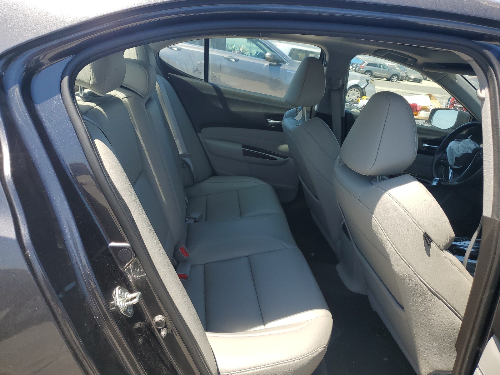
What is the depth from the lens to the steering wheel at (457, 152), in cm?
197.0
